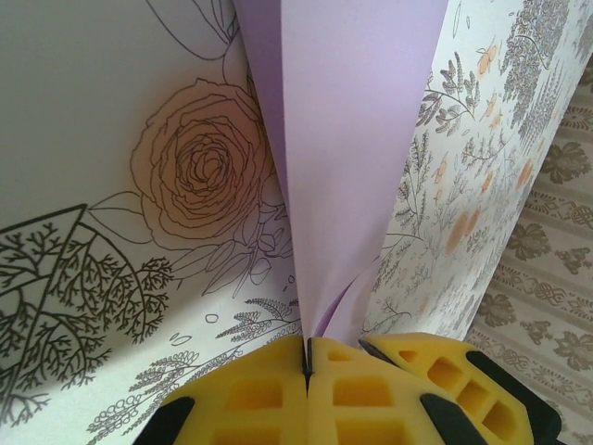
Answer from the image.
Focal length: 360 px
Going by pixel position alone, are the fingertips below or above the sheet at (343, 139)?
below
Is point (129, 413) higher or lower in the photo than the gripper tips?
lower
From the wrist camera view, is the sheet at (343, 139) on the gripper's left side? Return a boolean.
false
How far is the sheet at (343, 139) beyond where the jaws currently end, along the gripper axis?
41 mm
